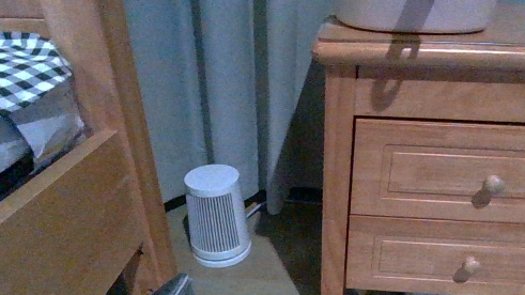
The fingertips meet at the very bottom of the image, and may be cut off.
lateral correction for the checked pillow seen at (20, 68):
left
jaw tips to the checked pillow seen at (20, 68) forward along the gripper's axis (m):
0.321
